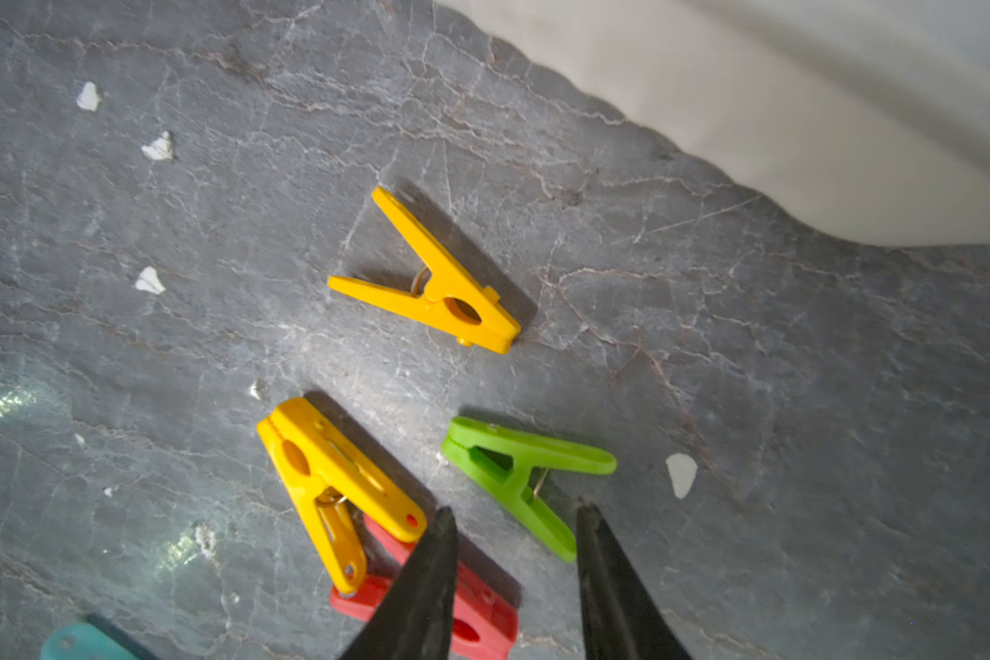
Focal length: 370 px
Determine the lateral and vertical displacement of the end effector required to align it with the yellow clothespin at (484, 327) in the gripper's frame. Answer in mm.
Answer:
Left by 7 millimetres, up by 40 millimetres.
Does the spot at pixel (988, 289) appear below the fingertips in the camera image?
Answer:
No.
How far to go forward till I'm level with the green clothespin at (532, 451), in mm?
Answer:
About 16 millimetres.
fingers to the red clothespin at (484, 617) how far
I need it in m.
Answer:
About 0.03 metres.
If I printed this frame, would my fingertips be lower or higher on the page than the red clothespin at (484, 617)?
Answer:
Higher.
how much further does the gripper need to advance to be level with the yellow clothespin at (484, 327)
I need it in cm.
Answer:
About 3 centimetres.
